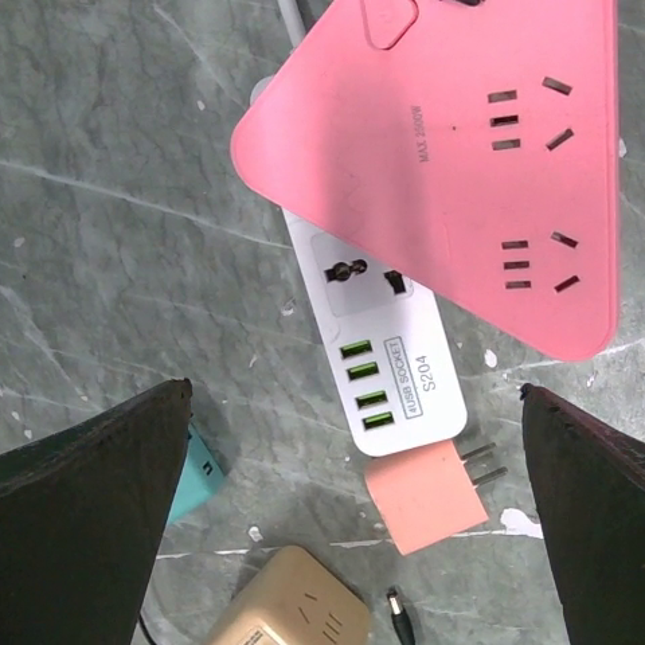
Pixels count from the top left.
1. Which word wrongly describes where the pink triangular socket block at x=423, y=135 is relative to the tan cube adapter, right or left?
left
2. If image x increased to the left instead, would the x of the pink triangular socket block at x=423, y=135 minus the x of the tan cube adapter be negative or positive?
negative
